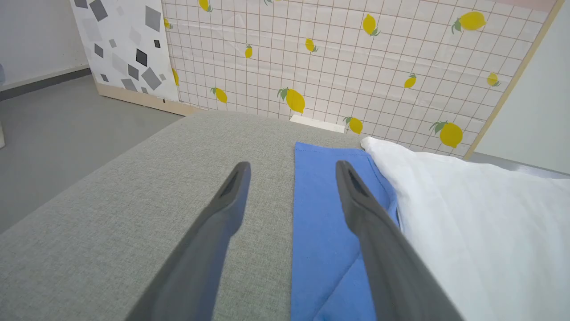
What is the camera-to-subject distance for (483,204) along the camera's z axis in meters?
0.247

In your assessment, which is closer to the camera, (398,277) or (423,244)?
(398,277)

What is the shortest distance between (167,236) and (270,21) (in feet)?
2.592

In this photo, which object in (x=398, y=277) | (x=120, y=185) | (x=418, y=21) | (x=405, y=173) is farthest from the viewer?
(x=418, y=21)

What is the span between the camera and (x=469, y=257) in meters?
0.185

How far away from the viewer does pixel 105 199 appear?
0.219 m

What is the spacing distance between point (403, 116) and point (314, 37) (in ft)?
1.420

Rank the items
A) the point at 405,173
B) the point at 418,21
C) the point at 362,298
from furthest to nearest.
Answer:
the point at 418,21 > the point at 405,173 > the point at 362,298

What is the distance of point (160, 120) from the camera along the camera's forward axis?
109.0cm

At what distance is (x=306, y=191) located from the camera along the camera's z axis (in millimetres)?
242

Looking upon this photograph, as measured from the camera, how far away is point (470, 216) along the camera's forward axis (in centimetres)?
22.7

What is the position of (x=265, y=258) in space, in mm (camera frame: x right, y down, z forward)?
(-15, 86, 175)

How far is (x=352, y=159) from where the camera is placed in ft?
0.988

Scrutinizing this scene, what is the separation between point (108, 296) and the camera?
146mm

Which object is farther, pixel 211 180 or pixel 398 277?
pixel 211 180

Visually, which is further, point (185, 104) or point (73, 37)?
point (73, 37)

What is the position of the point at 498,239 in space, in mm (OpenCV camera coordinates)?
(214, 87, 204)

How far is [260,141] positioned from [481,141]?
1.083 meters

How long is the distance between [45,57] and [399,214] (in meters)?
2.001

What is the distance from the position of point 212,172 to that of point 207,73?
82.1 cm

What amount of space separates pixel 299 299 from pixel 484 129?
924 millimetres

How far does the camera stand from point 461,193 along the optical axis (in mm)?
261

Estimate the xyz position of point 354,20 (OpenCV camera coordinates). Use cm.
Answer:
(22.8, -42.3, 69.3)
